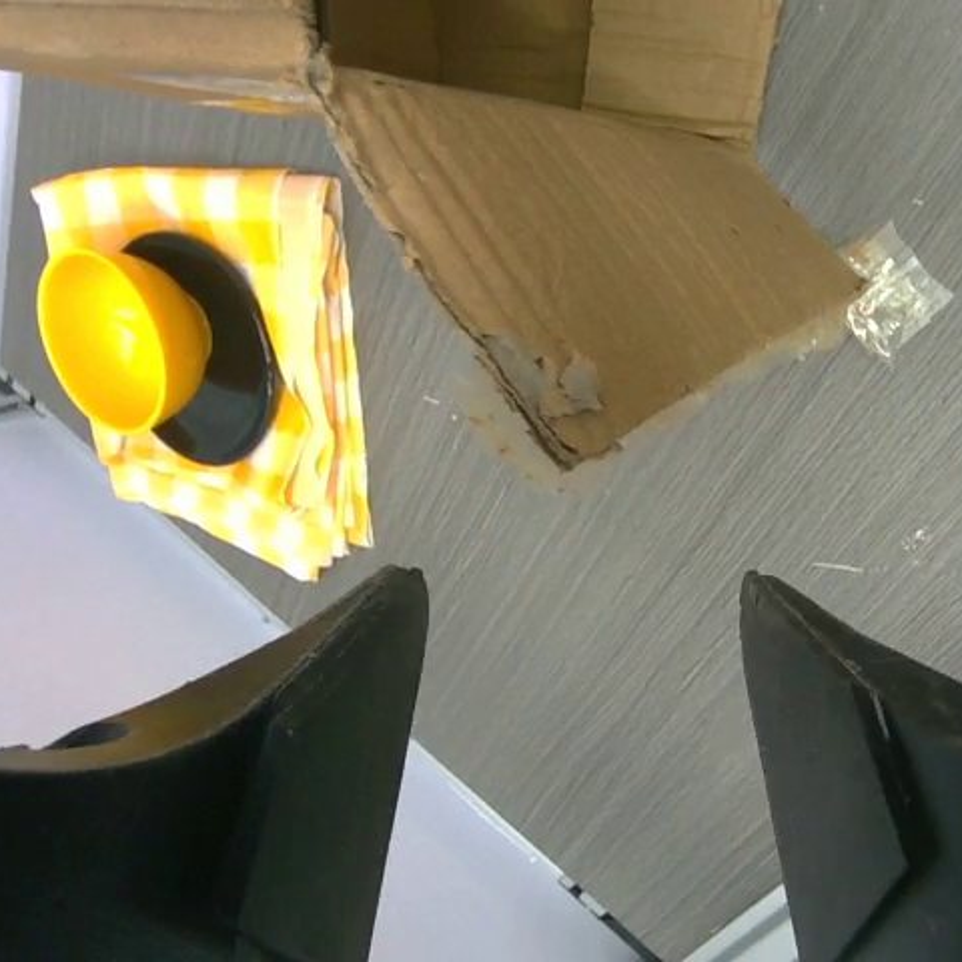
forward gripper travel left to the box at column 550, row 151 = 7.2 centimeters
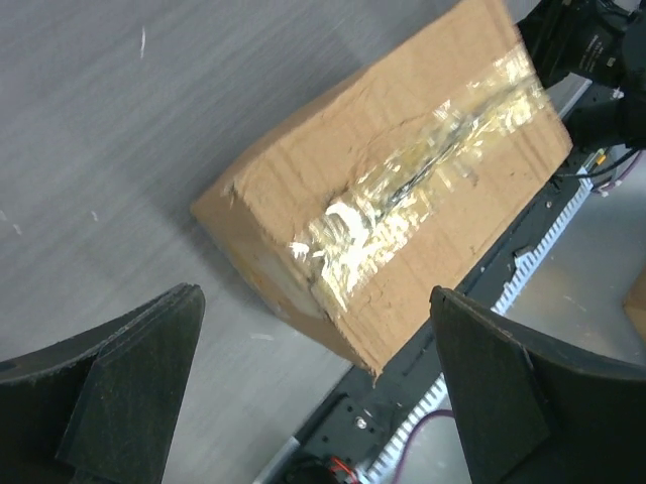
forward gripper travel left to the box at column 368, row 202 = 9.3 centimeters
